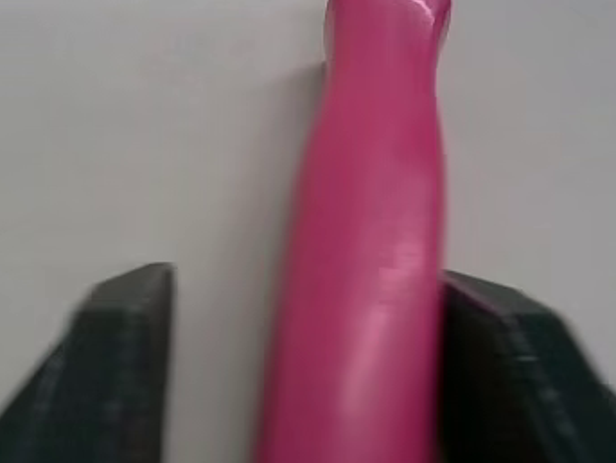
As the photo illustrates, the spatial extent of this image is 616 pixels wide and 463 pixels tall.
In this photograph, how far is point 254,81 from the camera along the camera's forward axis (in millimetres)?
111

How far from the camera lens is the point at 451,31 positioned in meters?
0.11

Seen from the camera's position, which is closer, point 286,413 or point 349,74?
point 286,413

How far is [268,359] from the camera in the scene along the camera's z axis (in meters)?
0.09

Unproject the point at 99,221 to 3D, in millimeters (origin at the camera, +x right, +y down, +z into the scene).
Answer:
(-30, -1, 101)

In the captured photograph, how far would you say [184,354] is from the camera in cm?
8.9

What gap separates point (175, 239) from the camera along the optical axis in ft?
0.32

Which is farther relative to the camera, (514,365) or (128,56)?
(128,56)

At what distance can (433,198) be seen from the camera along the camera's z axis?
9.6 centimetres

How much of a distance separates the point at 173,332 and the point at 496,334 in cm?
4.0

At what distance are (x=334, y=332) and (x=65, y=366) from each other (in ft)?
0.10

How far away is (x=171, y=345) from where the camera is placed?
89mm

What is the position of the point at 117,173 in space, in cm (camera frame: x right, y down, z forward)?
(-2.9, -0.9, 10.5)

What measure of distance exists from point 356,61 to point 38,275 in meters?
0.06

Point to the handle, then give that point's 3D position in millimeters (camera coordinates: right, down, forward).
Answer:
[354, 316], at (5, 10, 83)

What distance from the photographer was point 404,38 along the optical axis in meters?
0.11

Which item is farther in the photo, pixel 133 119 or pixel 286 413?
pixel 133 119
